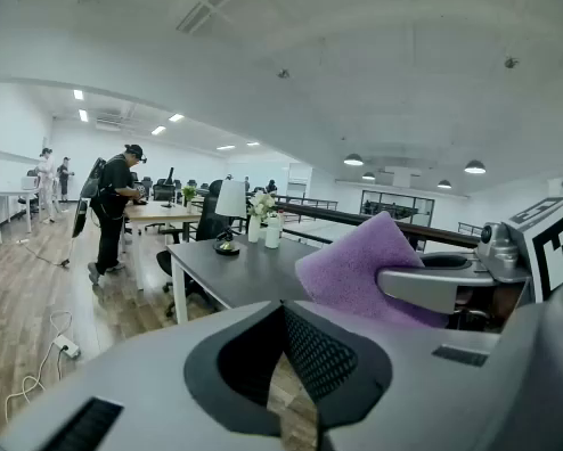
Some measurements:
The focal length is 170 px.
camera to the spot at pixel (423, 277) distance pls The spot at pixel (423, 277) lies at roughly 0.118 m from the camera.
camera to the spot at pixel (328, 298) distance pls The spot at pixel (328, 298) lies at roughly 0.170 m from the camera.
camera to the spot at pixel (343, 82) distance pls The spot at pixel (343, 82) lies at roughly 2.611 m from the camera.
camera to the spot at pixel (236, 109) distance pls The spot at pixel (236, 109) lies at roughly 2.696 m from the camera.
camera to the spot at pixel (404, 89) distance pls The spot at pixel (404, 89) lies at roughly 2.303 m from the camera.
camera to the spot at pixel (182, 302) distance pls The spot at pixel (182, 302) lies at roughly 0.880 m from the camera.
